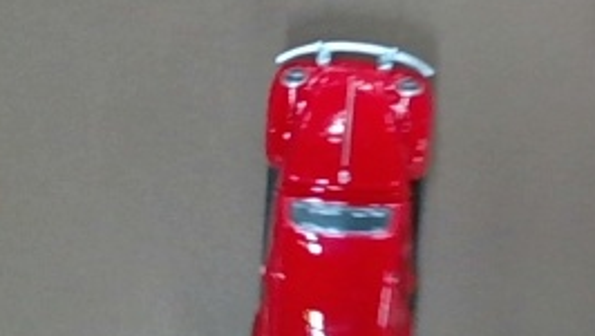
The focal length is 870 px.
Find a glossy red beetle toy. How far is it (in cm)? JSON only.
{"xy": [352, 104], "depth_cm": 23.4}
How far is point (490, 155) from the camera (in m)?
0.257
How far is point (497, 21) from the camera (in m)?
0.250
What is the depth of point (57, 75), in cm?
24.6
